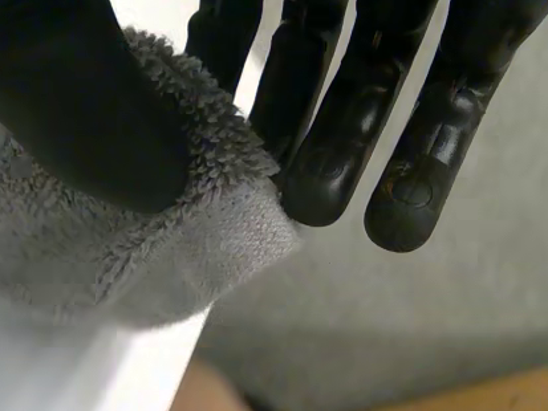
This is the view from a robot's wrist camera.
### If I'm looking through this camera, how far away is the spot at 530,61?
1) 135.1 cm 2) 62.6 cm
2)

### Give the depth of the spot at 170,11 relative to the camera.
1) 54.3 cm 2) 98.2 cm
1)

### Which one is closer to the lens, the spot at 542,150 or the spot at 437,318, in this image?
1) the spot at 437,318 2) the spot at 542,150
2)

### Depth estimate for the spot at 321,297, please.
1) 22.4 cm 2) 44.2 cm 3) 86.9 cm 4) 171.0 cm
3)

